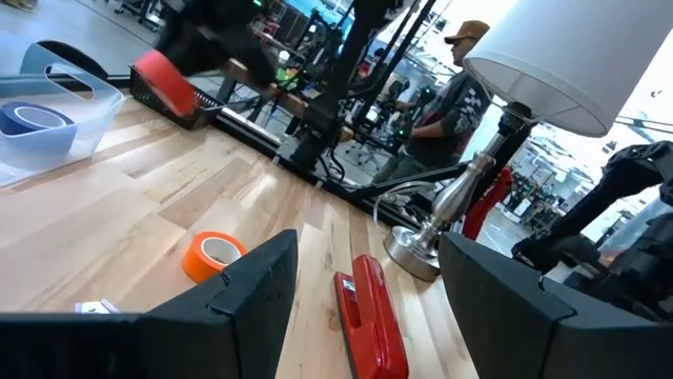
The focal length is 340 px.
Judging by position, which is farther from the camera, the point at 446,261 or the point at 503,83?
the point at 503,83

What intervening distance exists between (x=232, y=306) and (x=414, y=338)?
460mm

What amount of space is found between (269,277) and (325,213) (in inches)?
23.33

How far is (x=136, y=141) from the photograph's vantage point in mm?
504

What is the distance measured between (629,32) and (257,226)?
0.56 m

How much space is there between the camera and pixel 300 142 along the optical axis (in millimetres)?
767

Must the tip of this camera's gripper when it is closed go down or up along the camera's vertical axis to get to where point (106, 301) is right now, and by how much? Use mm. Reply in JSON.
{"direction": "down", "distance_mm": 67}

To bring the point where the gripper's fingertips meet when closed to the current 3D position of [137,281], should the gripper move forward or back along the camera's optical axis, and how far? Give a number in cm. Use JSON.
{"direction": "forward", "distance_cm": 18.9}

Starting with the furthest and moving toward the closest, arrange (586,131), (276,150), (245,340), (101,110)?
1. (276,150)
2. (586,131)
3. (101,110)
4. (245,340)

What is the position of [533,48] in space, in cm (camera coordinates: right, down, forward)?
(26.5, -19.5, 45.9)

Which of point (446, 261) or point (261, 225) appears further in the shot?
point (261, 225)

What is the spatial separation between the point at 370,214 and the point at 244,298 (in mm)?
748

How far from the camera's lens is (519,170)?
4419 millimetres

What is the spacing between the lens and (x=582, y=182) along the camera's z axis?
4.10 meters

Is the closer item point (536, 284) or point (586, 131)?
point (536, 284)

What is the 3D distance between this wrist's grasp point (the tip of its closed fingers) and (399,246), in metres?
0.57

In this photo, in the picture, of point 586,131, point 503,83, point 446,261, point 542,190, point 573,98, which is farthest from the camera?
point 542,190

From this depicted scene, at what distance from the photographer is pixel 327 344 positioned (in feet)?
1.19

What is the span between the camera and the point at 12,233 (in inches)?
10.75

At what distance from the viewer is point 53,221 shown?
304mm

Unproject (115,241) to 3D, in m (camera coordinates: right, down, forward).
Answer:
(-0.215, 0.047, 0.323)

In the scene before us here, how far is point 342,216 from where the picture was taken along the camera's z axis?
0.70 meters

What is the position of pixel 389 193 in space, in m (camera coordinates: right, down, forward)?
(0.116, 0.001, 0.782)

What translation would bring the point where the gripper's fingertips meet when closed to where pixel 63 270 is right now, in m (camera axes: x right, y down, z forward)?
(-0.231, 0.043, 0.160)

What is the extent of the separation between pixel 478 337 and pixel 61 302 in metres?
0.29

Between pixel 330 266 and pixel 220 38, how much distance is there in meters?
0.33

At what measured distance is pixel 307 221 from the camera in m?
0.59
